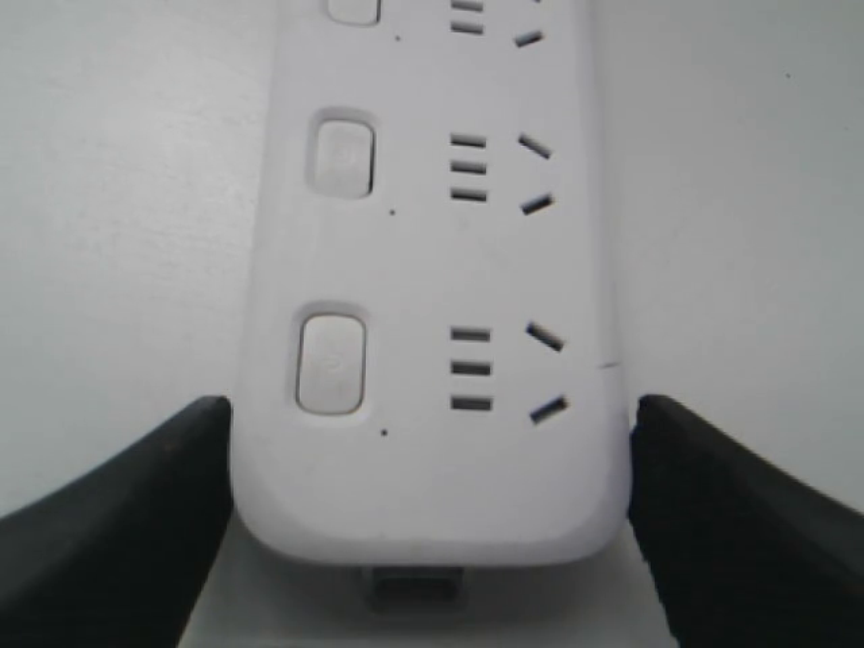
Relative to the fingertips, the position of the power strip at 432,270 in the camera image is higher.
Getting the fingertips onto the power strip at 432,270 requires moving 0.1 cm left, 3.2 cm up and 1.7 cm forward.
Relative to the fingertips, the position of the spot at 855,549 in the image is lower.
